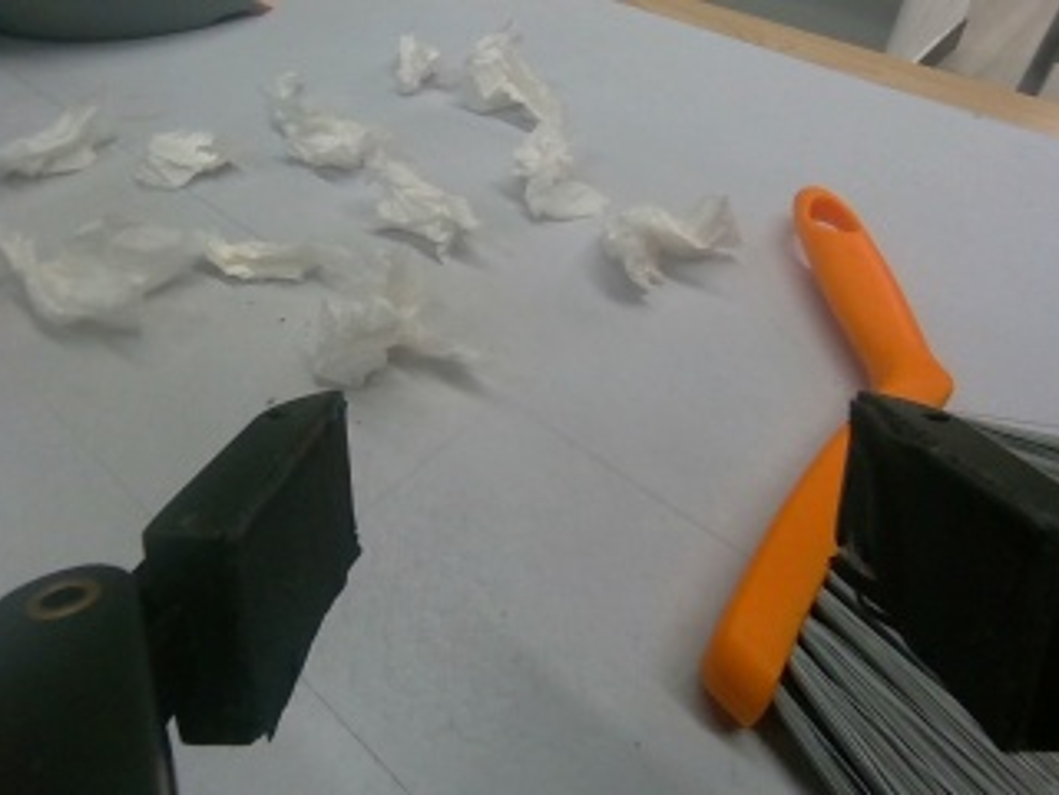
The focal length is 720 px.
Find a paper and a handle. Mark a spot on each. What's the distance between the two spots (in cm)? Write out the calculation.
Paper: at (646, 236), depth: about 25.6 cm
Handle: at (789, 568), depth: about 16.5 cm
Gap across the image: about 9.8 cm
Depth gap = 25.6 - 16.5 = 9.1 cm
Straight-line distance = sqrt(gap across the image^2 + depth gap^2) = sqrt(9.8^2 + 9.1^2) = 13.4 cm
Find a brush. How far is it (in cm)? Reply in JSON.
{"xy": [891, 737], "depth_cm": 15.0}
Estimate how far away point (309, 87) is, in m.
0.360
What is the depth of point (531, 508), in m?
0.190
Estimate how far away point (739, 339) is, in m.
0.237
